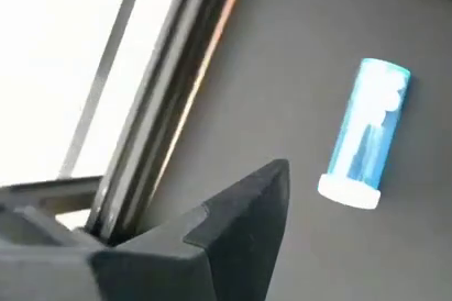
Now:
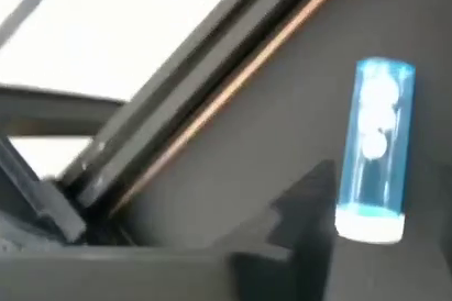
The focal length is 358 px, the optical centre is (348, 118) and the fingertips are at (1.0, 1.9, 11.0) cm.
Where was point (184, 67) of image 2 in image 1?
[146, 94]
